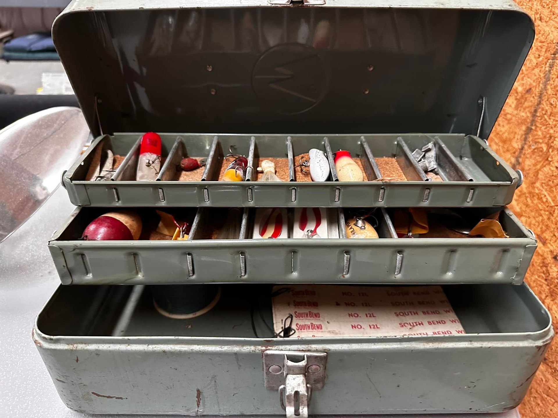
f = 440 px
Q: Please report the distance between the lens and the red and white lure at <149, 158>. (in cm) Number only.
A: 32.7
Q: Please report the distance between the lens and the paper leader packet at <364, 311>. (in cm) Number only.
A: 34.8
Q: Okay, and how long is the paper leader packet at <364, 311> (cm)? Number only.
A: 14.6
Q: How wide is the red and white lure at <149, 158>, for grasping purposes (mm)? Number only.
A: 15
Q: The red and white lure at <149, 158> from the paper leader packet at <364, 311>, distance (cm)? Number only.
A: 20.3
